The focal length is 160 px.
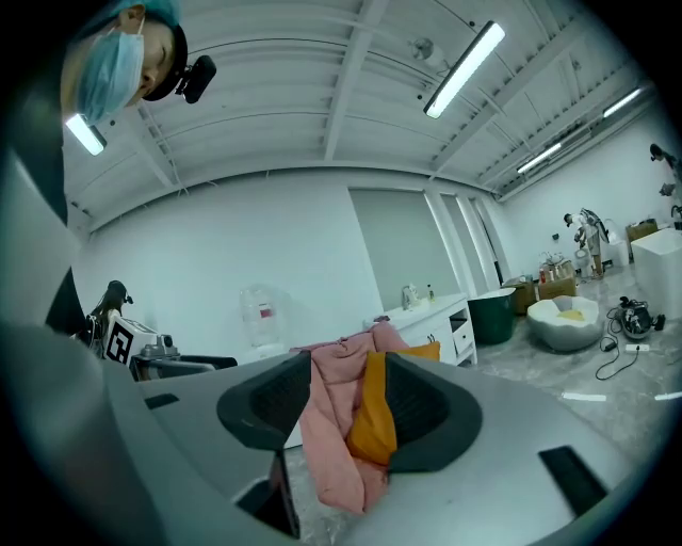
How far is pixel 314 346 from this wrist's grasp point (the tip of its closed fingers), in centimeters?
88.3

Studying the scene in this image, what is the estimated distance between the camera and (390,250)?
6.922 feet

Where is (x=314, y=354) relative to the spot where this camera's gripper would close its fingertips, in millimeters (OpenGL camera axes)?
(-150, -399, -724)

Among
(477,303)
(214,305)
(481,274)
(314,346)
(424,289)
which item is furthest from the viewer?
(481,274)

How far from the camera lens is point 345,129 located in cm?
155.1

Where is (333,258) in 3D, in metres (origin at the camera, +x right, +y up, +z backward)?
(-0.108, 0.154, -1.683)

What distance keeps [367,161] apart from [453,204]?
2.248 m

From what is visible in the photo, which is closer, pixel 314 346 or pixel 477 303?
pixel 314 346

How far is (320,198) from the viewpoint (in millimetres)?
1816

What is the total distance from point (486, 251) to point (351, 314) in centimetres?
323.0

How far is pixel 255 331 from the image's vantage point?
1.078 m

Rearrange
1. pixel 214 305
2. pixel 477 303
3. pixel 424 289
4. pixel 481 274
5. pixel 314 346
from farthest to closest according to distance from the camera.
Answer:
1. pixel 481 274
2. pixel 424 289
3. pixel 477 303
4. pixel 214 305
5. pixel 314 346

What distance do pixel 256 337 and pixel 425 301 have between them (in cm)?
183.9

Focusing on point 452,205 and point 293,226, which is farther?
point 452,205

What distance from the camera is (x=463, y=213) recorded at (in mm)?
2943

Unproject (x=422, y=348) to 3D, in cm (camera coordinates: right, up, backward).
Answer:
(37.3, -35.3, -67.4)

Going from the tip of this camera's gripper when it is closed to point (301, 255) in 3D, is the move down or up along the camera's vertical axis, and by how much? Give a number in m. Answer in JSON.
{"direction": "up", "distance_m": 0.234}

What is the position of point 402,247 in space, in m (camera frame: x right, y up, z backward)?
(0.833, 0.357, -2.182)

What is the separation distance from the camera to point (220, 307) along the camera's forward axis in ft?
4.150

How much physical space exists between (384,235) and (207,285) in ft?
7.061

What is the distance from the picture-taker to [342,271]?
5.516 feet

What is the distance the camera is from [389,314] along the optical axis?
5.402 ft

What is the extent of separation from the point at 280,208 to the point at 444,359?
7.407 ft

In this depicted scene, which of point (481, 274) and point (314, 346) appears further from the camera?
point (481, 274)

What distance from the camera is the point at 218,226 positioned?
141.4cm

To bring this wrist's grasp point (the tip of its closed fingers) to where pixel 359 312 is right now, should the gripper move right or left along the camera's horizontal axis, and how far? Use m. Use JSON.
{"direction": "right", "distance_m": 0.176}

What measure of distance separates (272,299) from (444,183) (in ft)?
12.103
